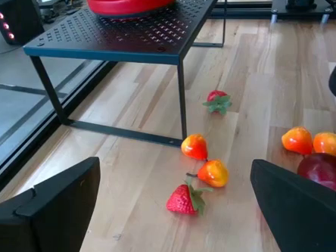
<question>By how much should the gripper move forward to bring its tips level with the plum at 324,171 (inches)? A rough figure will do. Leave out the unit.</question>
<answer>5</answer>
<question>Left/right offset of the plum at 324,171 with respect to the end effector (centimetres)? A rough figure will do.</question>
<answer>16 to the right</answer>
